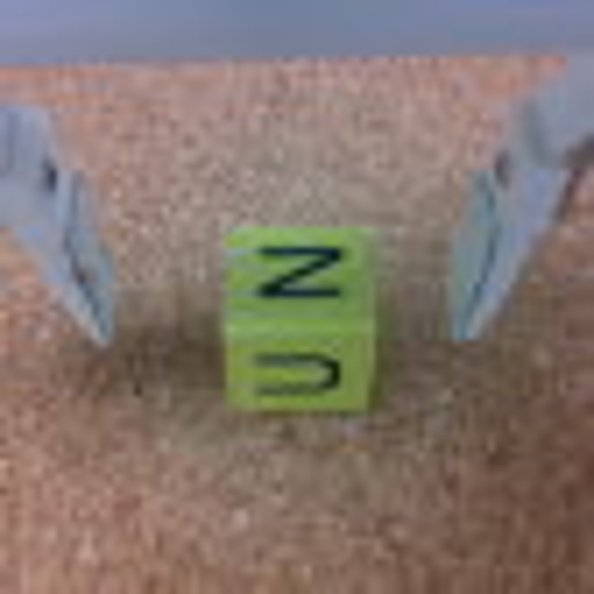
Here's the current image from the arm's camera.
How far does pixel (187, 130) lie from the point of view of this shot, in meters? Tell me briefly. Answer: From where the picture was taken, pixel (187, 130) is about 0.267 meters away.
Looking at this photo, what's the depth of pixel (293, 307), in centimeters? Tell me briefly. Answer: The camera sees pixel (293, 307) at a depth of 16.7 centimeters.
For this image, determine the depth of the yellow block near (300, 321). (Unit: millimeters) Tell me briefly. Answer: Along the camera's viewing axis, the yellow block near (300, 321) is 164 millimeters out.
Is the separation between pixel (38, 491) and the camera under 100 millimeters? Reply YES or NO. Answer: NO.
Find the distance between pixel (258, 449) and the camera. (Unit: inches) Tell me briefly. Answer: Pixel (258, 449) is at a depth of 7.3 inches.
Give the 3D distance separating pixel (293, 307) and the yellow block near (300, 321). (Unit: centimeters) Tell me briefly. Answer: As the crow flies, pixel (293, 307) to the yellow block near (300, 321) is 0.4 centimeters.
